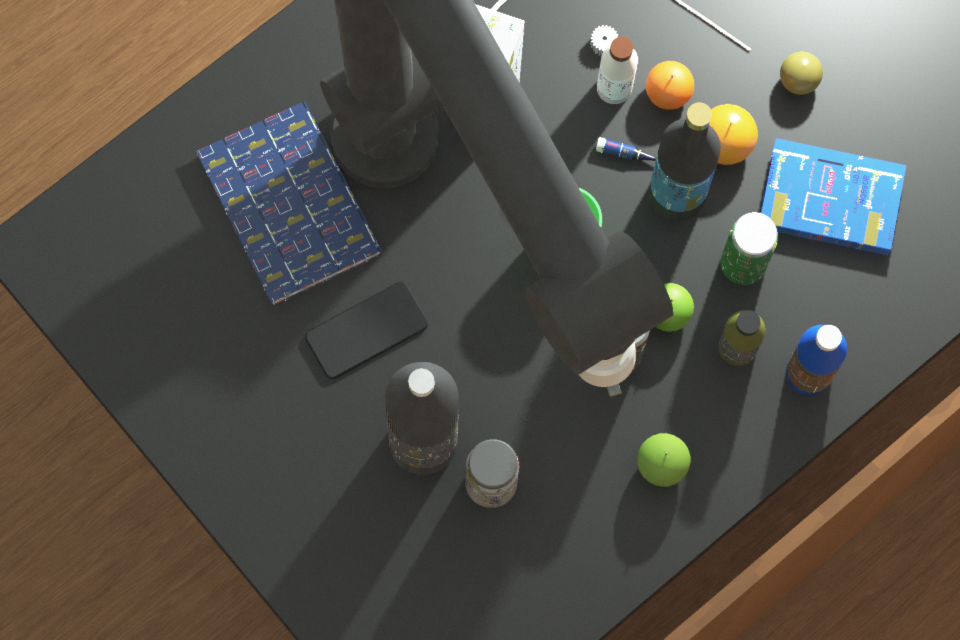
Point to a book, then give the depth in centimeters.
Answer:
[289,203], 329.9 centimeters

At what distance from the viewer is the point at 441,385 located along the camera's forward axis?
297.5 centimetres

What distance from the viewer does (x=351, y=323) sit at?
3.266 m

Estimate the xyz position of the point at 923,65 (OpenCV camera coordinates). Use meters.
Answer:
(0.596, -0.342, 3.384)

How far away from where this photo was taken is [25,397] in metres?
3.961

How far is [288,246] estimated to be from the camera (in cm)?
328.3

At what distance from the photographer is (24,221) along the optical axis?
3306 millimetres

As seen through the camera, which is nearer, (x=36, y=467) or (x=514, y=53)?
(x=514, y=53)

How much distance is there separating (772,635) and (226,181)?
3.858ft

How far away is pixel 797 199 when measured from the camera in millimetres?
3305

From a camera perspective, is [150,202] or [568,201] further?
[150,202]

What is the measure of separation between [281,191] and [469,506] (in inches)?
19.06

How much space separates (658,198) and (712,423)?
11.81 inches

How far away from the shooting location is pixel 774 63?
11.096ft

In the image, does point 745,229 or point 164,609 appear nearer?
point 745,229

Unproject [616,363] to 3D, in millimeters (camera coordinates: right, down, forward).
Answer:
(151, 48, 2792)

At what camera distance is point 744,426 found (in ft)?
10.647

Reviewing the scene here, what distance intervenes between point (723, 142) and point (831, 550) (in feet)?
2.600
